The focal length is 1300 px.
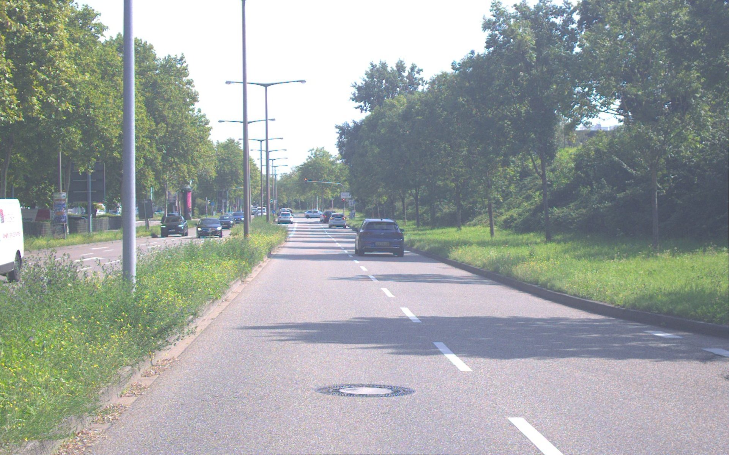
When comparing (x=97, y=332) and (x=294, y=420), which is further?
(x=97, y=332)

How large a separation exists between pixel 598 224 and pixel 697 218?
13.5 meters

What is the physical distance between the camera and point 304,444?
28.5 ft

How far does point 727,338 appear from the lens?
17.0 meters

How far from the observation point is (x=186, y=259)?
2815cm

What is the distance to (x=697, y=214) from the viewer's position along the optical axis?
3964 cm

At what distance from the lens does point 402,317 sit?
20.0 m

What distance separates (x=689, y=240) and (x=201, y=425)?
3003 cm

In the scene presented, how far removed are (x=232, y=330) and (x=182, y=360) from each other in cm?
356

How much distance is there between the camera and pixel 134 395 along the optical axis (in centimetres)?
1068

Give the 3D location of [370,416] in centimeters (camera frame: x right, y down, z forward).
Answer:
(6, 148, 999)

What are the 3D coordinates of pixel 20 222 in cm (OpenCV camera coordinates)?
(-766, 0, 2918)

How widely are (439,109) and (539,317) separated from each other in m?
45.0

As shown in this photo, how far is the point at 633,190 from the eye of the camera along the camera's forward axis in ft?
164

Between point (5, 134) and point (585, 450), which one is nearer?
point (585, 450)

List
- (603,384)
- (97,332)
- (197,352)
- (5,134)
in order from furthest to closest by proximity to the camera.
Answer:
(5,134) → (197,352) → (603,384) → (97,332)

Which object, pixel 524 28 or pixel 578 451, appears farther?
pixel 524 28

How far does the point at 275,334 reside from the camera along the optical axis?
16.7 m

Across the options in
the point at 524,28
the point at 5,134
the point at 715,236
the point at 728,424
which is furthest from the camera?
the point at 5,134

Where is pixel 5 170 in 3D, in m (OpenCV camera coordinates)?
(-18.06, -2.63, 65.98)

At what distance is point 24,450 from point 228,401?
3267 millimetres

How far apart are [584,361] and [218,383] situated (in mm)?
4435

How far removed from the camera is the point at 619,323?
64.4 ft
